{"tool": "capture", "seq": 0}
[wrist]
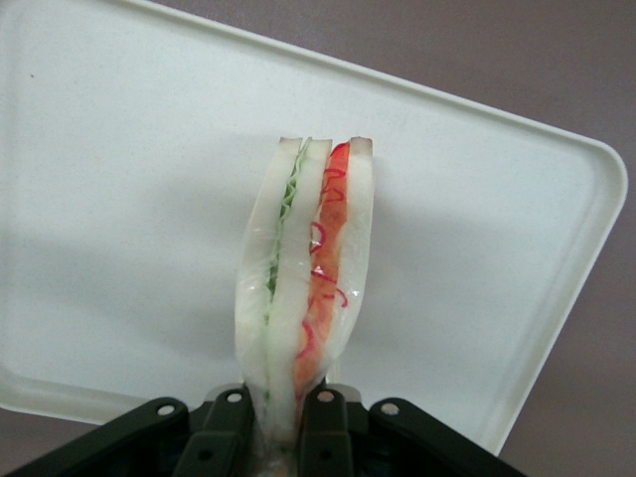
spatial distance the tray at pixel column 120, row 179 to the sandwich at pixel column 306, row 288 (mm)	155
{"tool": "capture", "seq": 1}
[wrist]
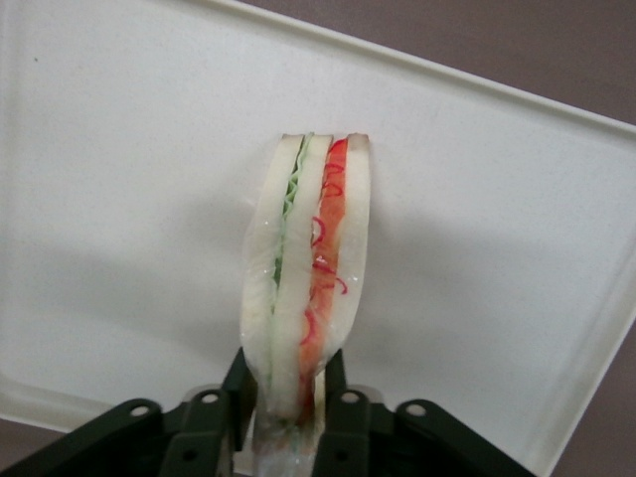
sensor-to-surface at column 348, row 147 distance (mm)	186
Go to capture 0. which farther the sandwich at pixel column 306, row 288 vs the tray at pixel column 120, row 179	tray
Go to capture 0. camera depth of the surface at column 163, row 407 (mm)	109
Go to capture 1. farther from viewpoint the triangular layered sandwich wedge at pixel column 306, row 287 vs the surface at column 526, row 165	surface at column 526, row 165
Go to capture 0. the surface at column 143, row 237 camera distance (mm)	239
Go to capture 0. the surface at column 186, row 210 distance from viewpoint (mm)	236
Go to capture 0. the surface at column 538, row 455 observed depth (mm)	309
